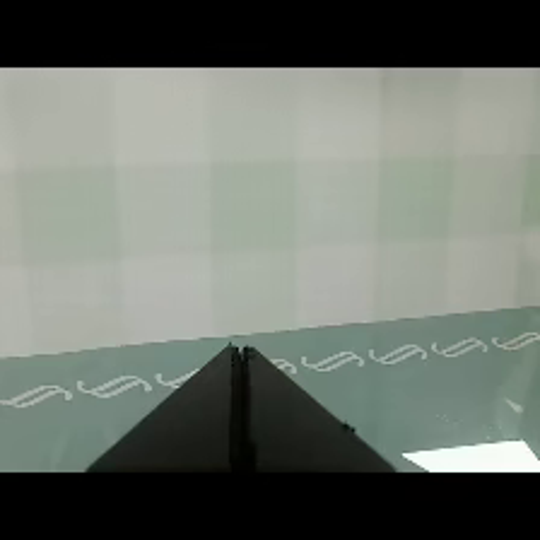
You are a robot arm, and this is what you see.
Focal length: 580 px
Prompt: Depth of the surface at x=30, y=300 from the viewer?
(a) 130 mm
(b) 242 mm
Response: b

Prompt: Depth of the surface at x=109, y=186 from the viewer?
(a) 129 mm
(b) 240 mm
Response: b

Prompt: Depth of the surface at x=292, y=109 from the viewer?
(a) 455 mm
(b) 251 mm
(c) 822 mm
Response: b

Prompt: Depth of the surface at x=379, y=247 from the viewer?
(a) 275 mm
(b) 190 mm
Response: a

Prompt: Depth of the surface at x=97, y=300 from the viewer?
(a) 143 mm
(b) 432 mm
(c) 751 mm
(d) 249 mm
Response: d

Prompt: Depth of the surface at x=447, y=121 from the viewer?
(a) 148 mm
(b) 269 mm
(c) 82 mm
(d) 45 mm
Response: b

Prompt: Where along the depth axis is the surface at x=512, y=92, counting from the camera?
(a) 274 mm
(b) 148 mm
(c) 507 mm
(d) 80 mm
Response: a

Prompt: Calculate the distance from the surface at x=97, y=300 to the surface at x=30, y=300. Report lengths in millimeters. A rough figure will do.
Response: 27 mm

